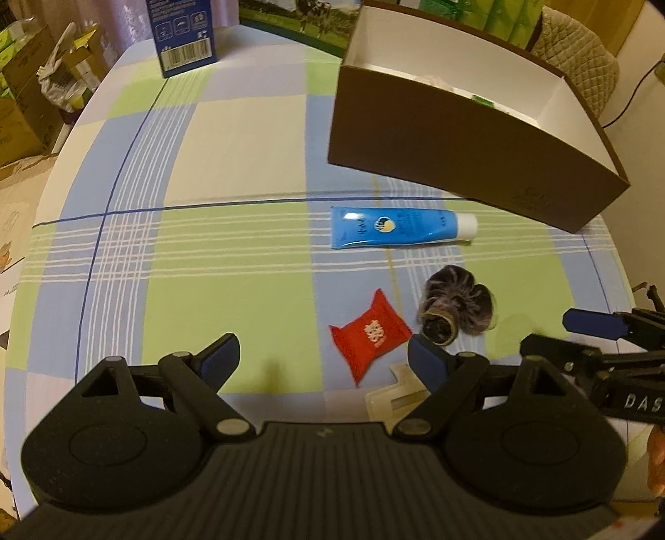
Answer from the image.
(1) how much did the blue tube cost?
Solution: i can't tell the price of the tube from a photo.
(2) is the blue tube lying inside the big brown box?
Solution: no, it's lying on the tablecloth in front of the box.
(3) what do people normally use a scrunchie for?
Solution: it's normally used to tie back hair.
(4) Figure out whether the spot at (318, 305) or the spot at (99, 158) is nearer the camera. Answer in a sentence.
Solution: That would be the spot at (318, 305).
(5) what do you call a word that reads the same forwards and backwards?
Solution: it's called a palindrome.
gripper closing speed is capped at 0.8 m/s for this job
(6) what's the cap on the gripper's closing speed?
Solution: it's capped at 0.8 m/s.
